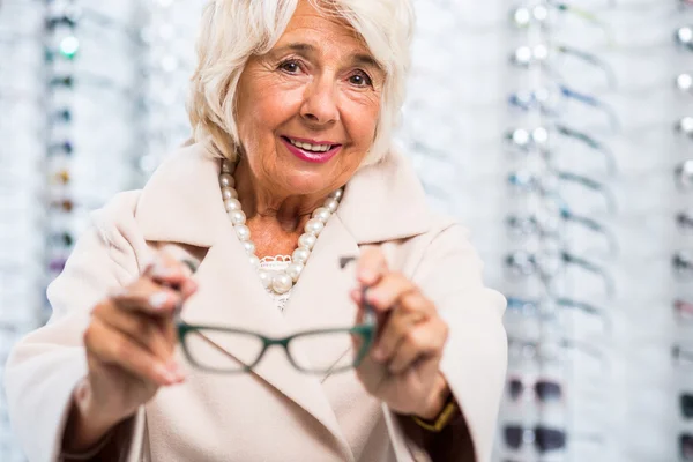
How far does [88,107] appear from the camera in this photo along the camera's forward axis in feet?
10.2

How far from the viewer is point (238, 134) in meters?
1.40

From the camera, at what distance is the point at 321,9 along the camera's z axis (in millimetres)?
1252

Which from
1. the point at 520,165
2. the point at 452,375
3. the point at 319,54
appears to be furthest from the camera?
the point at 520,165

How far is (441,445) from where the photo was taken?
1070 mm

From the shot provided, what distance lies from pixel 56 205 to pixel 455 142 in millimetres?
1570

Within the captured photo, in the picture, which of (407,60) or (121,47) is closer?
(407,60)

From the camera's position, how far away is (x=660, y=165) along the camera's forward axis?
2934 millimetres

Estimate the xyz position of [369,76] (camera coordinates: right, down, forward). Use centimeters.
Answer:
(4, -26, 132)

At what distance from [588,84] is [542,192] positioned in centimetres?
58

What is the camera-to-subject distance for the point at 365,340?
83 centimetres

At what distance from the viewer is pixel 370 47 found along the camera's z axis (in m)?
1.26

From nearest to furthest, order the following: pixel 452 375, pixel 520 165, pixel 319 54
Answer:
pixel 452 375
pixel 319 54
pixel 520 165

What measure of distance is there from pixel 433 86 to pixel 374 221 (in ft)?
5.86

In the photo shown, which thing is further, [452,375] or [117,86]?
[117,86]

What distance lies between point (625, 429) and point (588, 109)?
4.09ft

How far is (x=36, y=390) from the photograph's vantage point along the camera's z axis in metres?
1.02

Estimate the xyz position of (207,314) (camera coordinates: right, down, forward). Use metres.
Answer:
(-0.23, 0.14, 1.28)

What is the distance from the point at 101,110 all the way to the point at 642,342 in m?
2.32

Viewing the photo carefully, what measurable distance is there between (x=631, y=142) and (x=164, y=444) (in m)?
2.35

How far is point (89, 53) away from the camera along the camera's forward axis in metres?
3.15

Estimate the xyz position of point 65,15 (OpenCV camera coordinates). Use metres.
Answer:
(-1.06, -0.81, 2.90)

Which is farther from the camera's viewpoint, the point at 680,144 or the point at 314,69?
the point at 680,144
